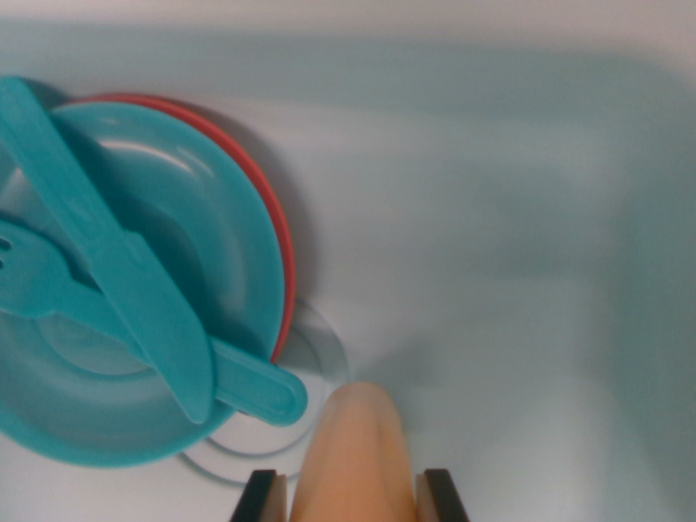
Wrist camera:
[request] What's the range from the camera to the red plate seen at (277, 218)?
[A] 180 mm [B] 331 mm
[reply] A
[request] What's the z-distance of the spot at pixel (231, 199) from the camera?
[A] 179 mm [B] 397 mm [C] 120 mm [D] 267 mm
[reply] A
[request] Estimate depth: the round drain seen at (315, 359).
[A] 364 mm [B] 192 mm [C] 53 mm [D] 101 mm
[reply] B
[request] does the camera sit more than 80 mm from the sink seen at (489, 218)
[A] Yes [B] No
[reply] A
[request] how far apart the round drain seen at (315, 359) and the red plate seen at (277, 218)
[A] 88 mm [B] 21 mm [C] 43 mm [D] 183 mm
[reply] C
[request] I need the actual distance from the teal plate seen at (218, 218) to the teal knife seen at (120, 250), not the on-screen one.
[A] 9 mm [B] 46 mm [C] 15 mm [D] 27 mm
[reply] D
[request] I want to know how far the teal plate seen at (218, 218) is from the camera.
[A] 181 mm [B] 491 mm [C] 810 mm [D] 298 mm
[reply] A
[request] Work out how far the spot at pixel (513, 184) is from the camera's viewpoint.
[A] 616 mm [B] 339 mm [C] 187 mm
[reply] C
